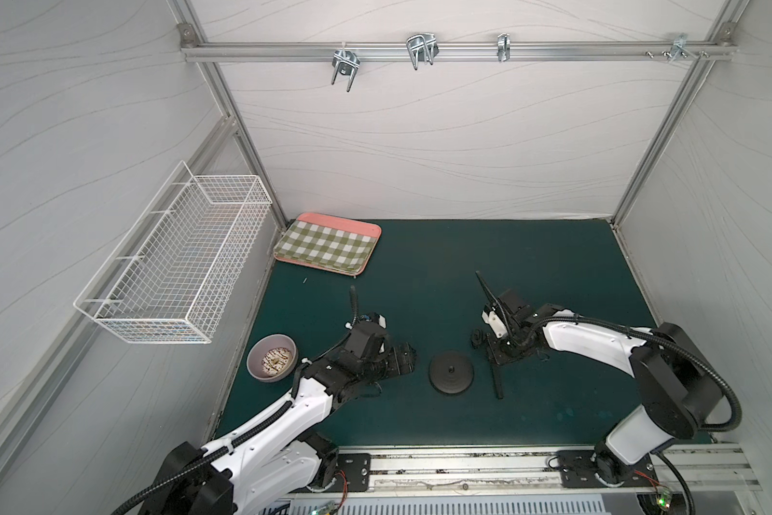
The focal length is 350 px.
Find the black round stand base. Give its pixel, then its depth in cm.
(448, 373), 88.2 cm
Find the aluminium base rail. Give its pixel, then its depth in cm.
(389, 475), 76.5 cm
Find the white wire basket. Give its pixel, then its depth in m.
(174, 272), 0.702 m
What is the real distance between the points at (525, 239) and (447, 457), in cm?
70.9
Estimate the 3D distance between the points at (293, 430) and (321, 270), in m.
0.632
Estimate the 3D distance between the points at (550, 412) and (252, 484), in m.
0.630
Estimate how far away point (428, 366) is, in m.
0.900
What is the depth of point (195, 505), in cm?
39.6
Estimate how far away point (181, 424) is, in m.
0.772
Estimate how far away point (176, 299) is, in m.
0.664
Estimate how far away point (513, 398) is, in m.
0.858
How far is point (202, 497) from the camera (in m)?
0.395
